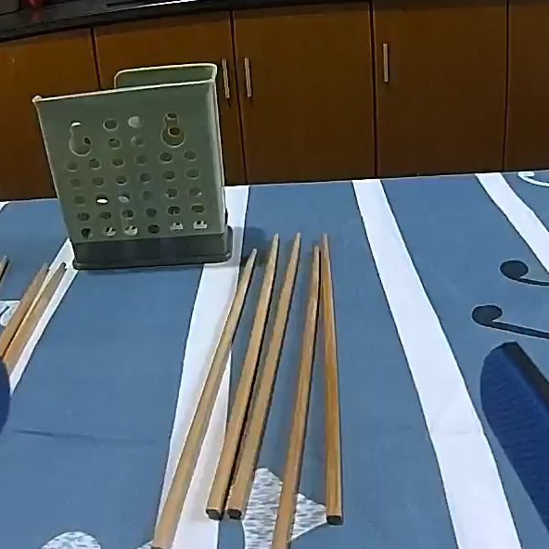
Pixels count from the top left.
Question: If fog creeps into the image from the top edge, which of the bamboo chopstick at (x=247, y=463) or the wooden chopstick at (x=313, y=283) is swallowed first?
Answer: the wooden chopstick

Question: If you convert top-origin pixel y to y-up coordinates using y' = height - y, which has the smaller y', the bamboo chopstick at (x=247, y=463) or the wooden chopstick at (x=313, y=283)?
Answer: the bamboo chopstick

